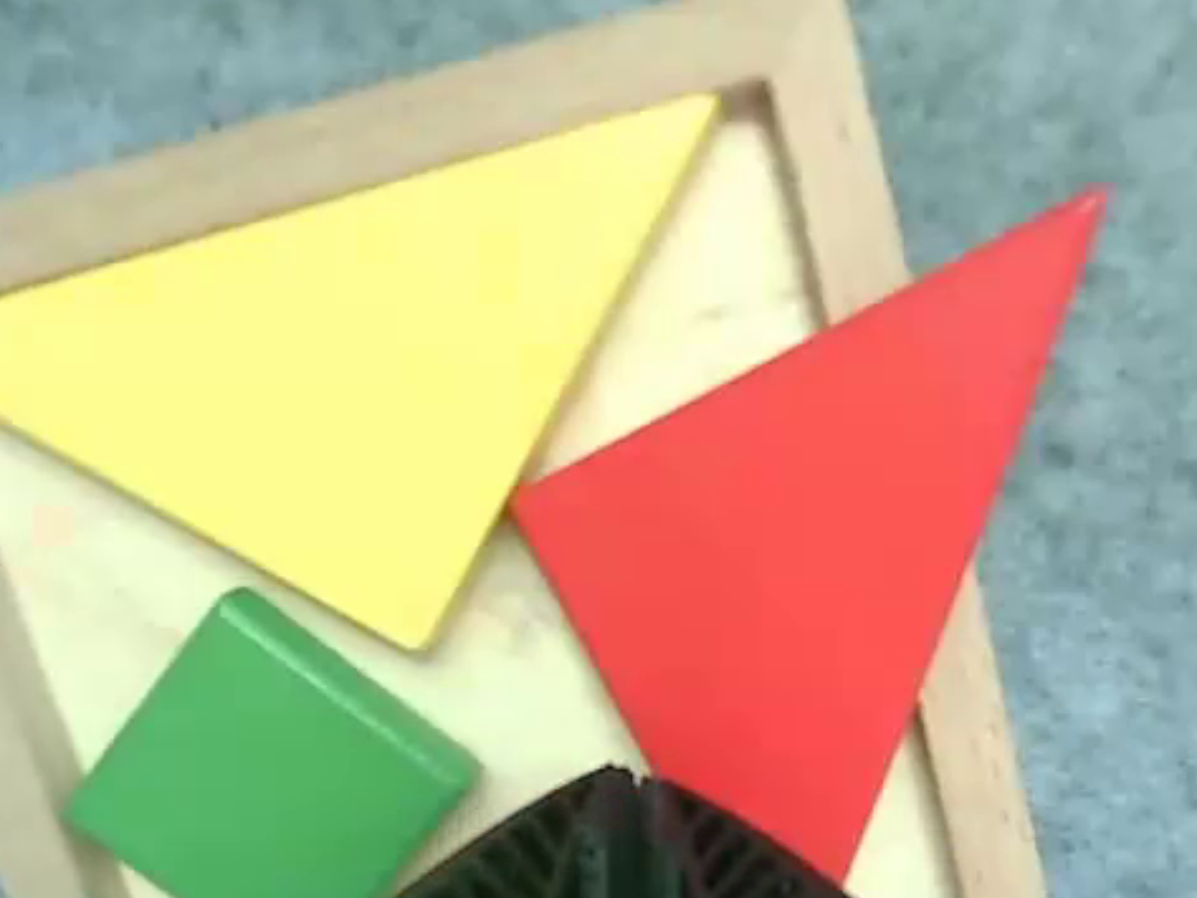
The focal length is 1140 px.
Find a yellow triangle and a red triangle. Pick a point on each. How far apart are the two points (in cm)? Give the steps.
Yellow triangle: at (312, 362), depth ≈ 12.2 cm
Red triangle: at (793, 572), depth ≈ 12.4 cm
Offset across the image ≈ 5.6 cm
Depth offset = 12.4 - 12.2 = 0.2 cm
Distance = √(offset across the image² + depth offset²) = √(5.6² + 0.2²) = 5.6 cm
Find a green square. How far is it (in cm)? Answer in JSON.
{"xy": [269, 780], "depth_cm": 13.1}
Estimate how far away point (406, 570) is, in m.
0.12
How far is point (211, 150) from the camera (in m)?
0.12
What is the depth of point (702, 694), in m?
0.13
